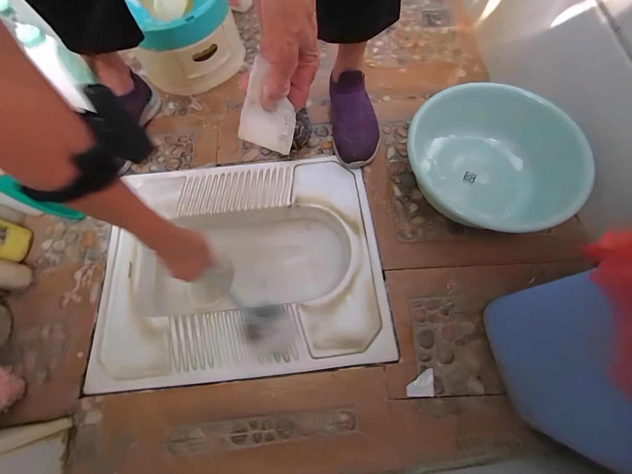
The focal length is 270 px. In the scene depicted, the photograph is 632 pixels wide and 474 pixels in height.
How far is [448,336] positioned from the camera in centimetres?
44.6

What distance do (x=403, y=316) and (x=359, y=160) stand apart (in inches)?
12.20

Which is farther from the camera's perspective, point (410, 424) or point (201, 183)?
point (201, 183)

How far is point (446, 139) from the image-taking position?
1.918 feet

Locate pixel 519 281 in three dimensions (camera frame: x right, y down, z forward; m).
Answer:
(0.345, 0.076, 0.456)

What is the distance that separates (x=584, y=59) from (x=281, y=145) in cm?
61.2

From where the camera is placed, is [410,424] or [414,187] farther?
[414,187]

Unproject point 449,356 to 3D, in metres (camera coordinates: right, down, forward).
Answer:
(0.217, 0.194, 0.437)

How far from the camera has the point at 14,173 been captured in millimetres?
183

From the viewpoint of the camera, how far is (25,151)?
17.8cm

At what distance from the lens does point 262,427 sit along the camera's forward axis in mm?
414

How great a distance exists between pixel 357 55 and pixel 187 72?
0.476 m

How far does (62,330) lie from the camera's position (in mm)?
474

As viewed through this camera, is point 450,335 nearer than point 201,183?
Yes

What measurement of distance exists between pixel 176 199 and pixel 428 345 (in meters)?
0.551

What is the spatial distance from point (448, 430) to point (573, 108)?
63.9cm

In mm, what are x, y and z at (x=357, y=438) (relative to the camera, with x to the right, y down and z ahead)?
(64, 308, 412)

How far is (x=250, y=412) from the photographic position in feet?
1.386

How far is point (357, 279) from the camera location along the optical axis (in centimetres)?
49.4

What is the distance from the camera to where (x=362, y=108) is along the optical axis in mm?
559

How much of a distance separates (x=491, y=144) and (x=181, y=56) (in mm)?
778
